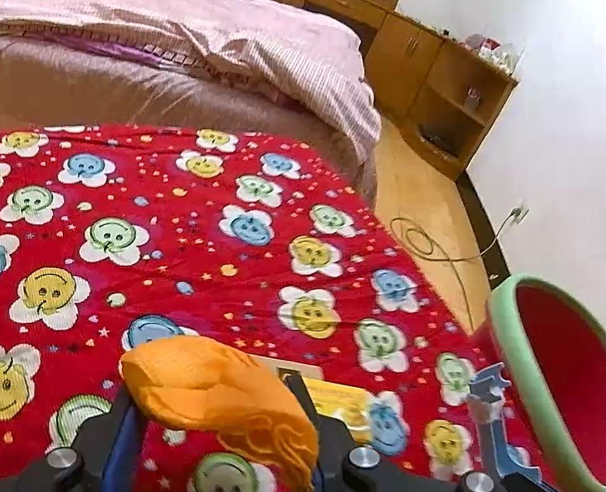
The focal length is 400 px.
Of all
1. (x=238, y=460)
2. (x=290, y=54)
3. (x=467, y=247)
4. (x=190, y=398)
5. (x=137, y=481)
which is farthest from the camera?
(x=467, y=247)

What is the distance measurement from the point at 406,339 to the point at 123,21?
89.9 centimetres

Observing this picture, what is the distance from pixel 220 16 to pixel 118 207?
46.33 inches

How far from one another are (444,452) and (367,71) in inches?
120.07

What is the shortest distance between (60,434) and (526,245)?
1.74 meters

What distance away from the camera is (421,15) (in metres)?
2.84

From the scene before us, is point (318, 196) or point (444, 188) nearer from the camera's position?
point (318, 196)

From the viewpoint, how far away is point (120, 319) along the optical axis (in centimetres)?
16.5

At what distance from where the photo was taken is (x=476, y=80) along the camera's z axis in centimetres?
233.0

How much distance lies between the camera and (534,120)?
172.6 centimetres

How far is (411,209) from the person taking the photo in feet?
5.98

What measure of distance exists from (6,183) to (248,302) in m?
0.17

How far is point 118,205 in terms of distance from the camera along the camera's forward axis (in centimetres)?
22.1

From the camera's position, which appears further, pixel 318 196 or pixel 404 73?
pixel 404 73

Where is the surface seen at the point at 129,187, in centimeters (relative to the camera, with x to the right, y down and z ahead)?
(-11.2, -4.0, 23.9)

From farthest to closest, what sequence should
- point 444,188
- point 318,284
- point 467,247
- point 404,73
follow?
point 404,73
point 444,188
point 467,247
point 318,284

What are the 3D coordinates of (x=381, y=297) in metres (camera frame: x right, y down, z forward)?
(0.052, 0.032, 0.253)

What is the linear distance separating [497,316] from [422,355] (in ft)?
0.36

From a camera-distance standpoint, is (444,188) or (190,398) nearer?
(190,398)

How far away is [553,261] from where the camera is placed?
1288 millimetres

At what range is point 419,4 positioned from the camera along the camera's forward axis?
2796mm

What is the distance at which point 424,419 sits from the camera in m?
0.20

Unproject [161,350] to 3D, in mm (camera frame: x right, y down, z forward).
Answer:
(-36, 27, 94)
